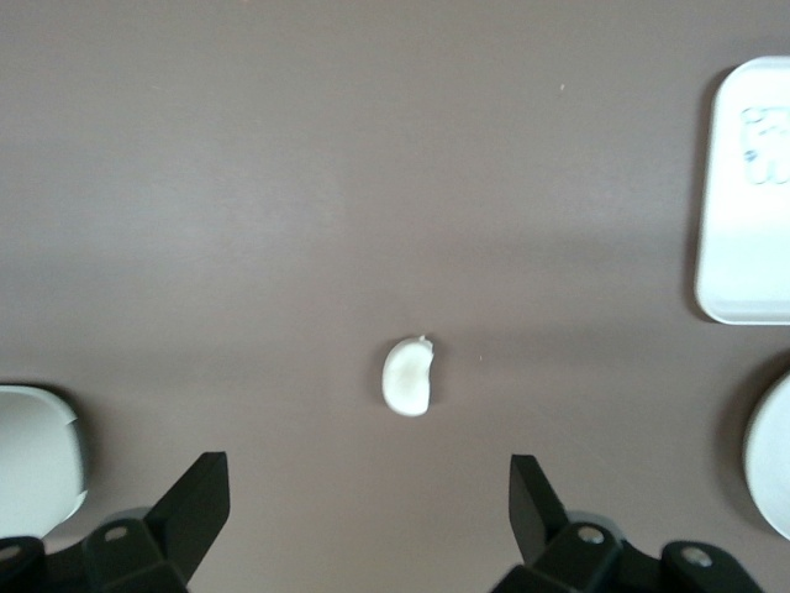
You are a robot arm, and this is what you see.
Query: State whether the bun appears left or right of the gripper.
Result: right
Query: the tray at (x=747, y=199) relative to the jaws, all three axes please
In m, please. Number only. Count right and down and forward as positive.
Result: 0.313, -0.129, 0.260
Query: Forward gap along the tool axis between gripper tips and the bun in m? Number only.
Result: 0.252
